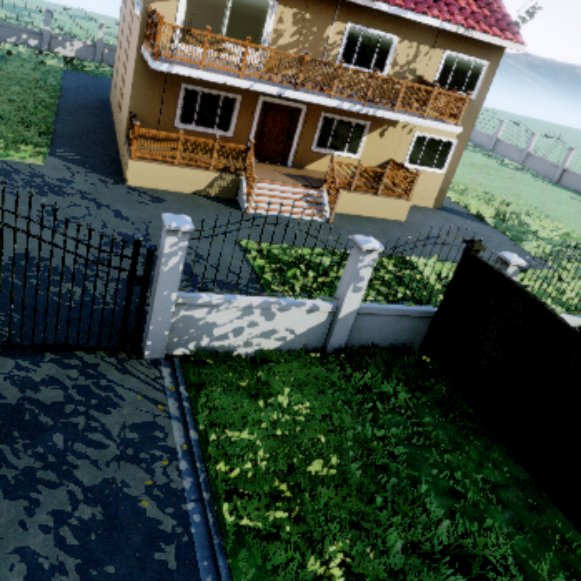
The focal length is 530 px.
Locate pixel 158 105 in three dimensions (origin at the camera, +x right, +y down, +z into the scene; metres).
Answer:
(-4.24, -5.96, 16.52)

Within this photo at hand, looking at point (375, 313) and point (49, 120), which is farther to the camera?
point (49, 120)

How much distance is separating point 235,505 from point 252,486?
1.02ft

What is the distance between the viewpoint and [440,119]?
58.0ft

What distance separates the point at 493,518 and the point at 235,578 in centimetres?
376

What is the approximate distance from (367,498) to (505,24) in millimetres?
18161

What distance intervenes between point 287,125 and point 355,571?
48.9ft

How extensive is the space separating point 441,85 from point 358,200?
219 inches

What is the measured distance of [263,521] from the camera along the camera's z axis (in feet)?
22.3

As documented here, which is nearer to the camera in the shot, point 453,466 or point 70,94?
point 453,466

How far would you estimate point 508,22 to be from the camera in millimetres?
19197

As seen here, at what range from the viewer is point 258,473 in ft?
24.3

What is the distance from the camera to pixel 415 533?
23.7 ft

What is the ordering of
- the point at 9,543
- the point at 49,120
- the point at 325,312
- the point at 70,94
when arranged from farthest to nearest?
the point at 70,94 → the point at 49,120 → the point at 325,312 → the point at 9,543

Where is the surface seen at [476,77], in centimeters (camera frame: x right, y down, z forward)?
(695, -804, 1974)

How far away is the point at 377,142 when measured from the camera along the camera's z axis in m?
19.8

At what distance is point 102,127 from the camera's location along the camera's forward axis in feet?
65.9

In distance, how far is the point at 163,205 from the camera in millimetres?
14925

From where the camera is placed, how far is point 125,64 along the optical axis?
1854 cm

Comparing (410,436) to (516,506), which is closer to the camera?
(516,506)

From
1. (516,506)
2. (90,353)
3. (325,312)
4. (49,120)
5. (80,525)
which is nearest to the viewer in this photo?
(80,525)

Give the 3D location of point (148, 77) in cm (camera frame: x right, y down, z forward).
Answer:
(-443, -667, 1597)

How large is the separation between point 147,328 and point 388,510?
4.57 meters
